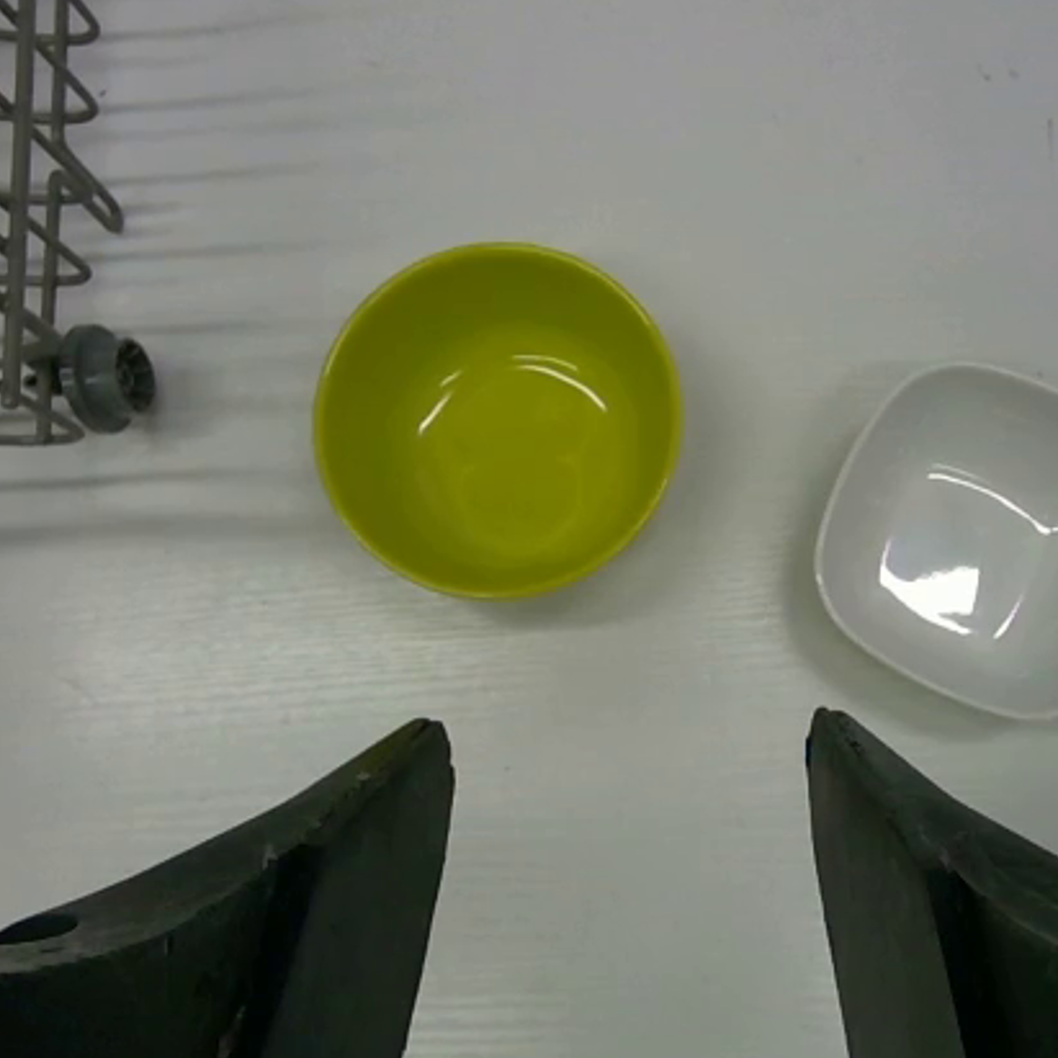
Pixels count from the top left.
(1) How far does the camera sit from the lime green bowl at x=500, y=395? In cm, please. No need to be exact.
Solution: 35 centimeters.
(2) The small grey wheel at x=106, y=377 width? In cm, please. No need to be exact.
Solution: The small grey wheel at x=106, y=377: about 3 centimeters.
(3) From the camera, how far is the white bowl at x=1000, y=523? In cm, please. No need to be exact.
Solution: The depth is 35 centimeters.
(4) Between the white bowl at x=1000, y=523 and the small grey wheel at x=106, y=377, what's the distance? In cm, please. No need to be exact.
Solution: 30 centimeters or so.
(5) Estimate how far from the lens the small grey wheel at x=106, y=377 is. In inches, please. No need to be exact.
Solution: 13 inches or so.
